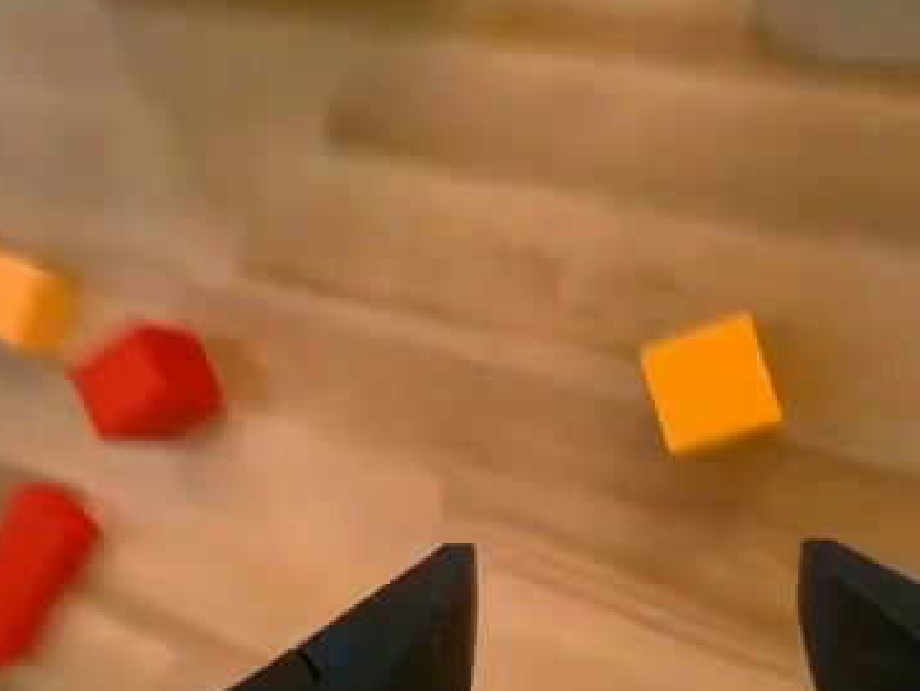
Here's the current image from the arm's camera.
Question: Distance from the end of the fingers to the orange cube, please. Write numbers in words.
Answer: one hundred thirteen millimetres

